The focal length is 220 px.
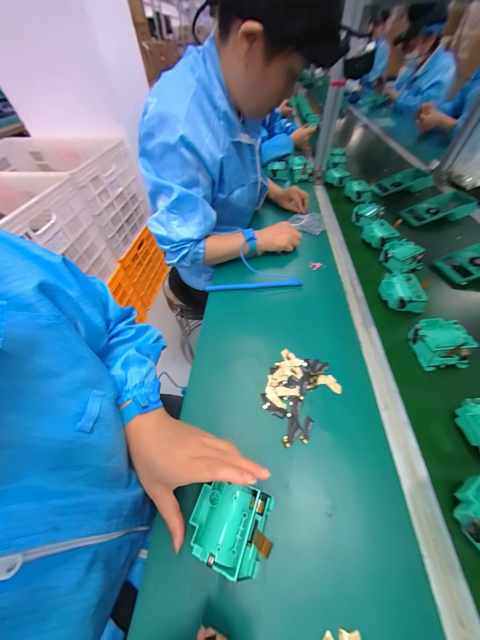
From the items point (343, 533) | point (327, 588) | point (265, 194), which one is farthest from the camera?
point (265, 194)

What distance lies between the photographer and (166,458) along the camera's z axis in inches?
9.73

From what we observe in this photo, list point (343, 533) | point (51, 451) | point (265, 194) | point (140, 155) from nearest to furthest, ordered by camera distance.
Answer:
point (51, 451)
point (343, 533)
point (140, 155)
point (265, 194)

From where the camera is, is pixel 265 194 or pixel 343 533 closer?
pixel 343 533

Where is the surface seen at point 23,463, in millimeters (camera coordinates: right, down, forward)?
(-169, 112, 171)

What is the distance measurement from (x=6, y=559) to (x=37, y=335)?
14.9 centimetres

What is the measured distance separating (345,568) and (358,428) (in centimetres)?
15.4

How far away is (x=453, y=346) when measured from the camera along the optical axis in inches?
13.73

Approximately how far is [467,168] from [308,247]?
0.732 meters

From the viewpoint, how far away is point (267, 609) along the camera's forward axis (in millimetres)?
226

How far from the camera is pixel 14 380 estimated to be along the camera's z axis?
17.8cm

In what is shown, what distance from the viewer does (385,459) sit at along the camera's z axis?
30.1 centimetres

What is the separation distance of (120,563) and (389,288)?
1.913ft

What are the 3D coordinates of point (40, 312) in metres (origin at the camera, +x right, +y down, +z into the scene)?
(-0.171, -0.006, 0.187)

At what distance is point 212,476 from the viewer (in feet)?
0.761

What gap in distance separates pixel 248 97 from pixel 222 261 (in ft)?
1.153

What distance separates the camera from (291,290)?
497 millimetres

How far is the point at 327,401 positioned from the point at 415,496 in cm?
13.9

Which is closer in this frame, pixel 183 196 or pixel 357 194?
pixel 183 196

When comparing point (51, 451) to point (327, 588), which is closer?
point (51, 451)

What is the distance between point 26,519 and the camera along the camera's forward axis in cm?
15.4

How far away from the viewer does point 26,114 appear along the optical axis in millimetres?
1074

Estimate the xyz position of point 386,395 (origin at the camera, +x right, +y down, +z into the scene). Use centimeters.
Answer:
(23.0, 11.8, 34.2)
